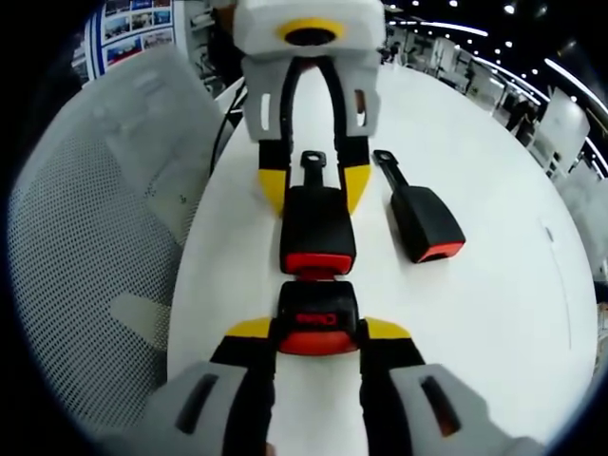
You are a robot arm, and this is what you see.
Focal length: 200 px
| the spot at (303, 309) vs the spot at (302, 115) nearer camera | the spot at (303, 309) |
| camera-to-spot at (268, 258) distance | 15 centimeters |
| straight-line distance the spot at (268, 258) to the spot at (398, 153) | 22 centimeters |
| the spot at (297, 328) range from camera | 10 centimeters |
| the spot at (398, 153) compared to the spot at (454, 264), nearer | the spot at (454, 264) |
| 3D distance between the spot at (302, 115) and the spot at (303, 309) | 30 centimeters |
